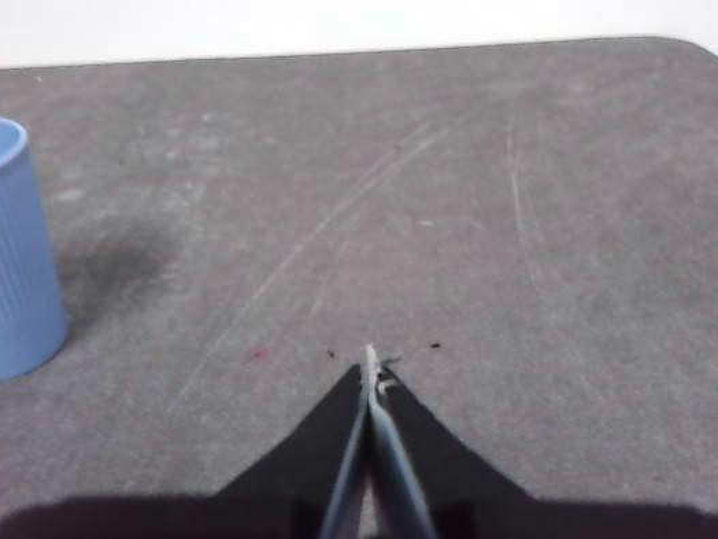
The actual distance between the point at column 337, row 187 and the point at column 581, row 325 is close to 206 mm.
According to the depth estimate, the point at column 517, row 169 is 459 mm from the camera.
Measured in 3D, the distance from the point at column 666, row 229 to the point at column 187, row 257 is 298 mm.
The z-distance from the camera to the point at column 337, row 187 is 448 mm.
